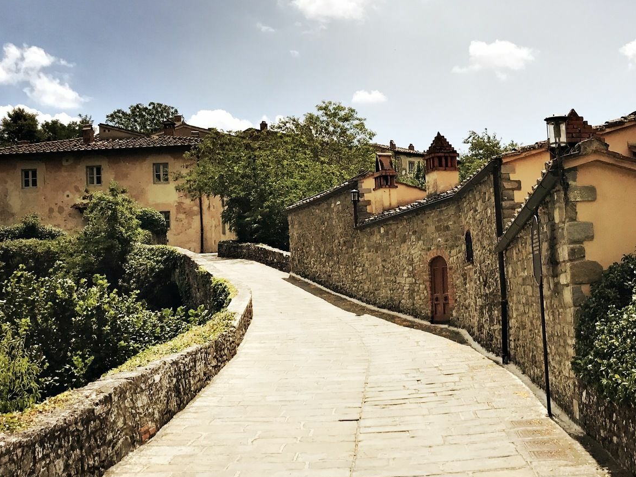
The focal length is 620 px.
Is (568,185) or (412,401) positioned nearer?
(568,185)

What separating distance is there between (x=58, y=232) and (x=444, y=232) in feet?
90.8

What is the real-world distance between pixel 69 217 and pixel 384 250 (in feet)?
89.9

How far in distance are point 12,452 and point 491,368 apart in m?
7.84

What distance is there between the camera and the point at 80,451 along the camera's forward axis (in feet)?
17.6

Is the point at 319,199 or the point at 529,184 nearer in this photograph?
the point at 529,184

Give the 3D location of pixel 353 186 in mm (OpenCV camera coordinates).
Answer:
(1252, -1757, 21163)

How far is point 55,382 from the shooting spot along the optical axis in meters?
11.3

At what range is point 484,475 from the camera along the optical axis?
5183 millimetres

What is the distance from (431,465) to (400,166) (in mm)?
48214

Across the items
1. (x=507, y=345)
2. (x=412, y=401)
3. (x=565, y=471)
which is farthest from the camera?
(x=507, y=345)

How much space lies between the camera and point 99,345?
494 inches

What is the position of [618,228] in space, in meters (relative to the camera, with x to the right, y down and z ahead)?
(3.33, -0.11, 6.62)

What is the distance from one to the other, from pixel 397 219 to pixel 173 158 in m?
24.9

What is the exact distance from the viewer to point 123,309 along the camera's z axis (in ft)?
45.4

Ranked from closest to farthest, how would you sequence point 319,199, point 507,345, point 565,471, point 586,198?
1. point 565,471
2. point 586,198
3. point 507,345
4. point 319,199

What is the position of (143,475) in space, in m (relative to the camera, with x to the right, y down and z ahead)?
(-1.56, 2.14, 5.71)

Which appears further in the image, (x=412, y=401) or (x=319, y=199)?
(x=319, y=199)

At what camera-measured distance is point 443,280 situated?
15.7 metres

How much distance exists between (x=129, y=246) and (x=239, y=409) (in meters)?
22.9

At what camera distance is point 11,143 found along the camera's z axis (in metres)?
50.7

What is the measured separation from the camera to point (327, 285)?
2360 cm

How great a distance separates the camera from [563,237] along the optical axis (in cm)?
671
